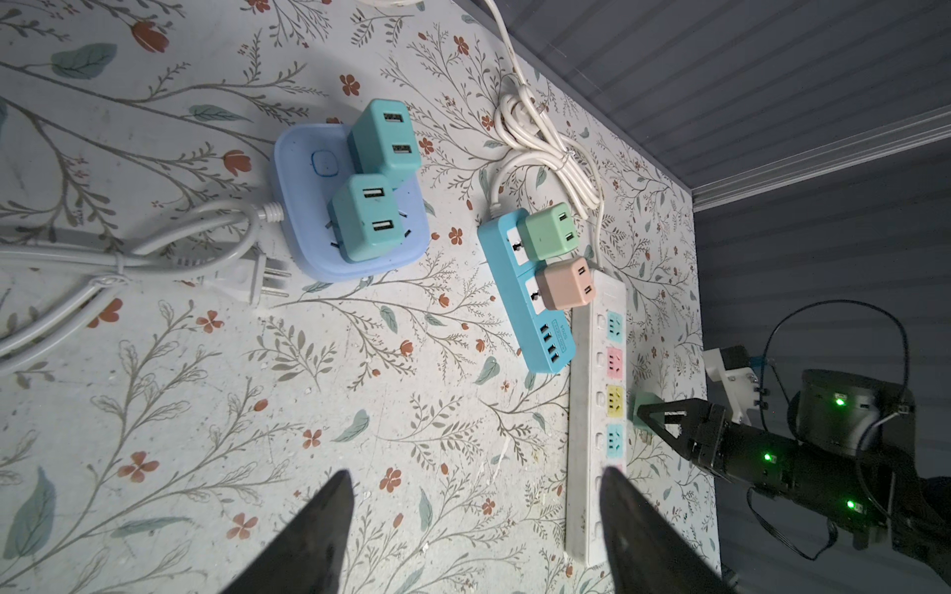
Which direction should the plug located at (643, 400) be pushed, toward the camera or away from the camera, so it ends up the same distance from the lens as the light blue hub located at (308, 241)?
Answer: toward the camera
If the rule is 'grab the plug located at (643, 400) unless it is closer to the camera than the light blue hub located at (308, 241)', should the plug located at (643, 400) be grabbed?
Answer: yes
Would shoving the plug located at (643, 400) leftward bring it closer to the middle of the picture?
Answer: yes
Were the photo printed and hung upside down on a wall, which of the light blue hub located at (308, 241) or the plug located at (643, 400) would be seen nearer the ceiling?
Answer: the plug
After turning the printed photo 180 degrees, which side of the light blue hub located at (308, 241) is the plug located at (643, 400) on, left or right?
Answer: left
